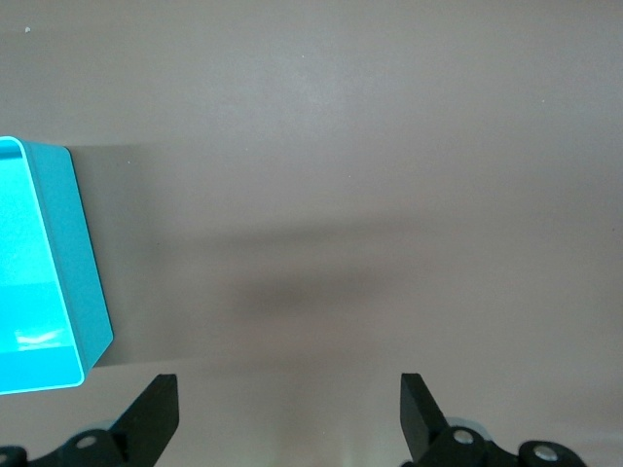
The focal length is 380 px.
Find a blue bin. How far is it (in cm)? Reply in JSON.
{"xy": [54, 323], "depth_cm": 57.7}
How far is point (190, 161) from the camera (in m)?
0.531
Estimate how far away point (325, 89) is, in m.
0.514
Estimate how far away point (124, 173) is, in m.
0.532
